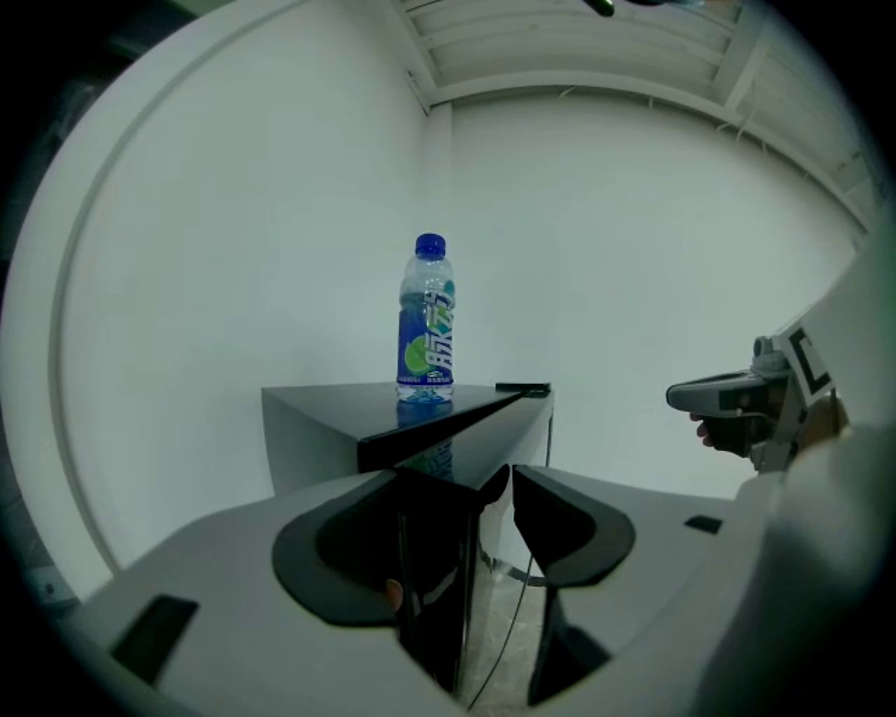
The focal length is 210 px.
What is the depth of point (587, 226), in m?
0.668
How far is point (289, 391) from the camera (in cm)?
25.1
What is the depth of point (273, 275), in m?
0.324
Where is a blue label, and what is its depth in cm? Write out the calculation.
Pixel: (429, 356)
Endpoints: (424, 386), (427, 292)
Apparent size = √((427 − 424)² + (386 − 292)²) = 94 px
Real size ≈ 10.4 cm
Depth = focal length × real size / apparent size = 210 × 10.4 / 94 = 23.2 cm
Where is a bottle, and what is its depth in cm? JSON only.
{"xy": [429, 324], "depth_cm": 22.8}
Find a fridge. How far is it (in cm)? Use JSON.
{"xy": [350, 411], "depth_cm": 16.0}
